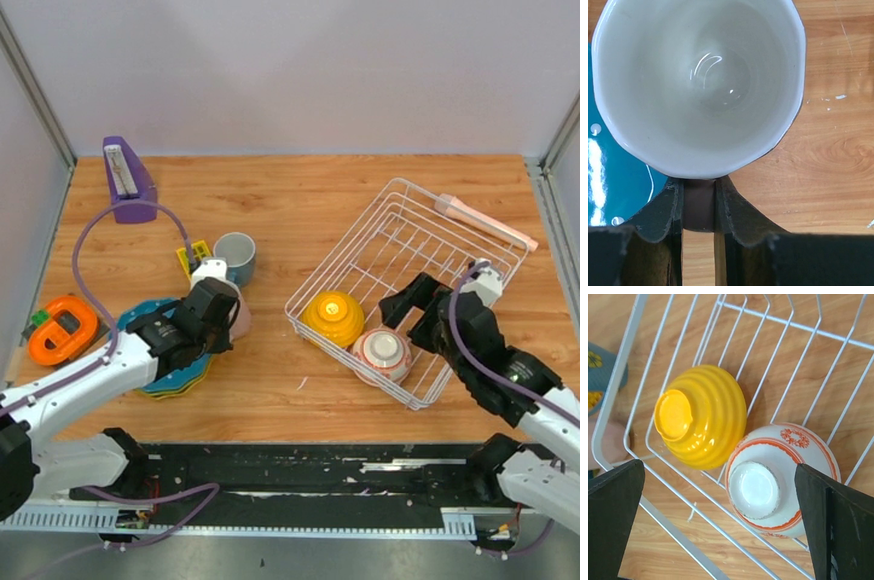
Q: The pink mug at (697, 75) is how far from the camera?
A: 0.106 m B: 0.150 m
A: B
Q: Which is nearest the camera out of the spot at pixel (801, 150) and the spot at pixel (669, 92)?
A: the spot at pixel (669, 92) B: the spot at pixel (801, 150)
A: A
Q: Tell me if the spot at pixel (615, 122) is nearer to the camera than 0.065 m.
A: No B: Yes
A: A
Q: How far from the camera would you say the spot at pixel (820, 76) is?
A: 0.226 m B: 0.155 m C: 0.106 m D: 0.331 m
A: A
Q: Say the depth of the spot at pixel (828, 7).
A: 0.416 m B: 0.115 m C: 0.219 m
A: C
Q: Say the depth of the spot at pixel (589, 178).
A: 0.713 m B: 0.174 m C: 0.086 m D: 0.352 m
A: B
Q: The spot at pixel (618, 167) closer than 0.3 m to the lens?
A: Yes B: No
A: A
